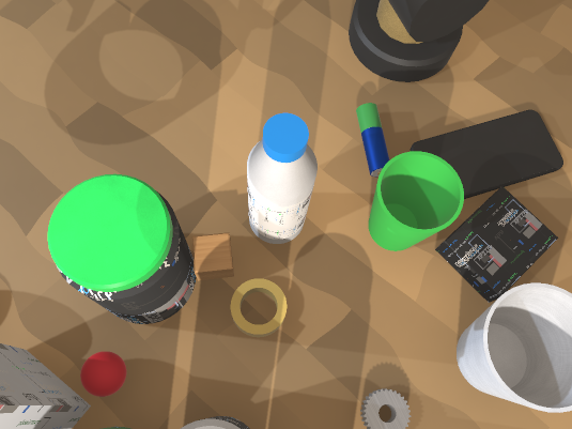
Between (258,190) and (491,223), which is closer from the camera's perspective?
(258,190)

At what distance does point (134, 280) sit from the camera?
0.344 m

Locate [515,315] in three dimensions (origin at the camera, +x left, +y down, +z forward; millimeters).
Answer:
(-193, 85, 456)

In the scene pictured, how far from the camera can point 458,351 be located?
468 mm

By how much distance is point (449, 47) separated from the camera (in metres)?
0.541

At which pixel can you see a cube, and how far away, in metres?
(213, 256), 0.460 metres

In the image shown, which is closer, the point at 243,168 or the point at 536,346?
the point at 536,346

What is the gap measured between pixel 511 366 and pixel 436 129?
235 mm

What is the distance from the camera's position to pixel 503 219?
1.608 feet

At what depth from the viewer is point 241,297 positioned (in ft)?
1.518

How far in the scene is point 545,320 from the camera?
17.24 inches

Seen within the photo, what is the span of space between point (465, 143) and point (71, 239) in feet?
1.234

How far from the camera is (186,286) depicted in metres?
0.442

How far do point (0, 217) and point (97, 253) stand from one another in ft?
0.671

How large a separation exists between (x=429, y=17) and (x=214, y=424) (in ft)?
1.224

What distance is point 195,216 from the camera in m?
0.505

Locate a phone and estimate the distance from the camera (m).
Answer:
[496, 152], 0.535 m

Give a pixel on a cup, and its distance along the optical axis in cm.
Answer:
[414, 200], 49.9 cm

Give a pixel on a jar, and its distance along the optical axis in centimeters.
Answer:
(122, 248), 34.9 centimeters

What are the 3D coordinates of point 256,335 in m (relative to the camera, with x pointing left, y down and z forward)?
(0.025, 0.103, 0.459)
